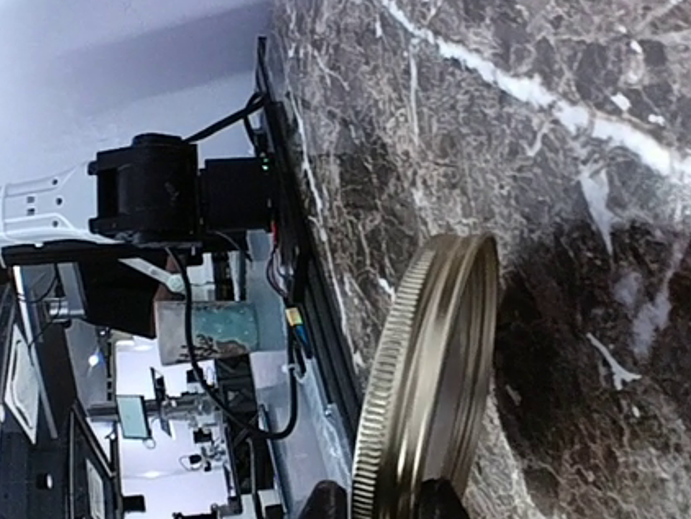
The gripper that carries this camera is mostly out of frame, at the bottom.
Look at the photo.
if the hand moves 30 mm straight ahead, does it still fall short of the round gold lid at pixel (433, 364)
Nope.
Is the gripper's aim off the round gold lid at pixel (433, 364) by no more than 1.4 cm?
Nope.
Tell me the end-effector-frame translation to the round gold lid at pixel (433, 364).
9 mm to the right / 22 mm up / 14 mm forward.
